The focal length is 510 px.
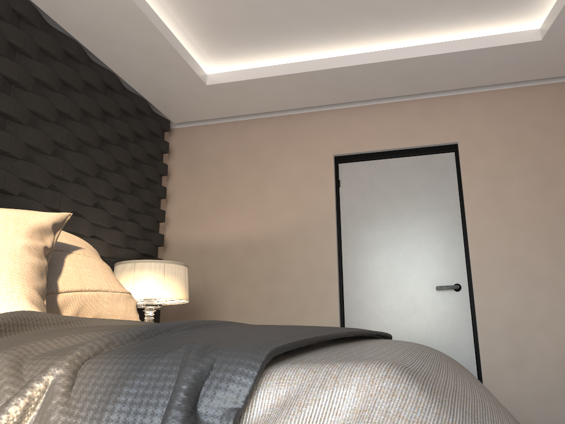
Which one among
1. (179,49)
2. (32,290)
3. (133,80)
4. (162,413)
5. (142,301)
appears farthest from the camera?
(133,80)

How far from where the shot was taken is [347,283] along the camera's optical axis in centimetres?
390

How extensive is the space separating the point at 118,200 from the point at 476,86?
111 inches

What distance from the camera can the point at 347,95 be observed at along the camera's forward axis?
401cm

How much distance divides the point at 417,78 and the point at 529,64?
0.80 m

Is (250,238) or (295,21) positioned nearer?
(295,21)

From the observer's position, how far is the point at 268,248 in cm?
410

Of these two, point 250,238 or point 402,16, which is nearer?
point 402,16

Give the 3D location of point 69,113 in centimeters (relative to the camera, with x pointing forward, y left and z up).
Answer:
(323, 128, 60)

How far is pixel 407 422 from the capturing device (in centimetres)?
45

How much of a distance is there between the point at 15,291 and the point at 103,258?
7.69 feet

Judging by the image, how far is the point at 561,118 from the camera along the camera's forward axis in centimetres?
366

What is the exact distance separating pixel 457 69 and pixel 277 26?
1.33 m

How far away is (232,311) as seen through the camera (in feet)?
13.3

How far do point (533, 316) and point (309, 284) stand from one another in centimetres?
164

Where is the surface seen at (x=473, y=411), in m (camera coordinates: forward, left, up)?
(0.51, -0.20, -0.21)

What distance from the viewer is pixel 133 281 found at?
3.03 metres

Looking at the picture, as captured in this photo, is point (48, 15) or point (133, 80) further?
point (133, 80)

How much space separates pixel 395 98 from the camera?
13.4 feet

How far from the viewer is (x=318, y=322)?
12.6ft

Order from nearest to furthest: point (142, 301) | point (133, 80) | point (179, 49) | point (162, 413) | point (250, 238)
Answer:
point (162, 413), point (142, 301), point (179, 49), point (133, 80), point (250, 238)

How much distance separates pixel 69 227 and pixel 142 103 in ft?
4.26

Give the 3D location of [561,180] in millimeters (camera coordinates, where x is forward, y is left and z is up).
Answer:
(3553, -2059, 233)
